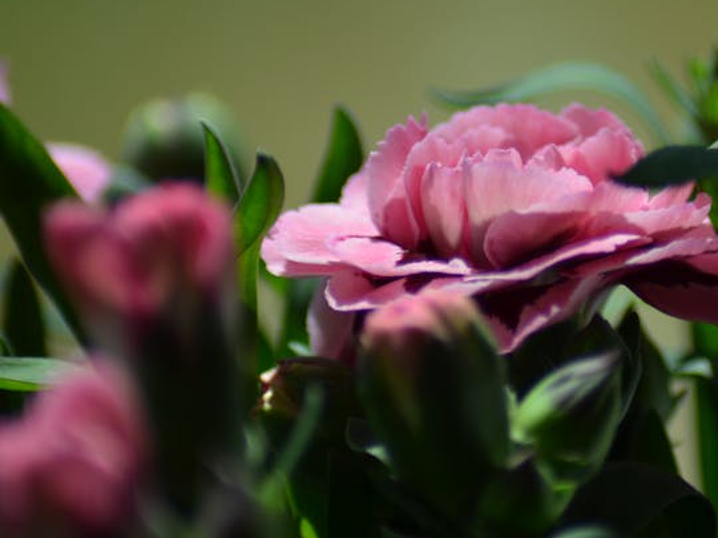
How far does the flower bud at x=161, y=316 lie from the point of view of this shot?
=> 5.0 inches
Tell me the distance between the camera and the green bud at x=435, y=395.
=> 5.7 inches
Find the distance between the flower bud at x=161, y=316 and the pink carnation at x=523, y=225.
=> 2.0 inches
